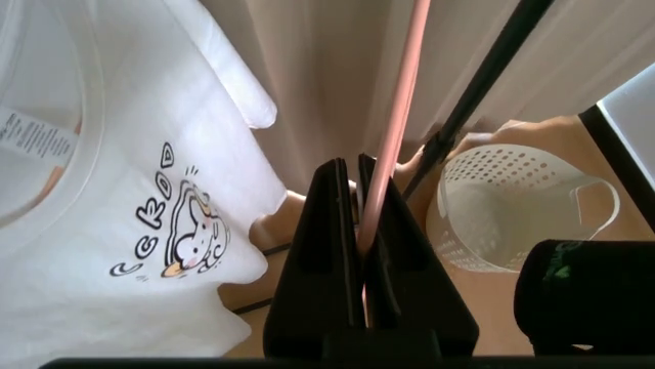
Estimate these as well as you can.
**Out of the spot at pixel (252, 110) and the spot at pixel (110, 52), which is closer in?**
Going with the spot at pixel (110, 52).

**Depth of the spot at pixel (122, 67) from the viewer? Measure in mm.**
I'd estimate 290 millimetres.

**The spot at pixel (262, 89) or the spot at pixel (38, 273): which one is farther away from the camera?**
That's the spot at pixel (262, 89).

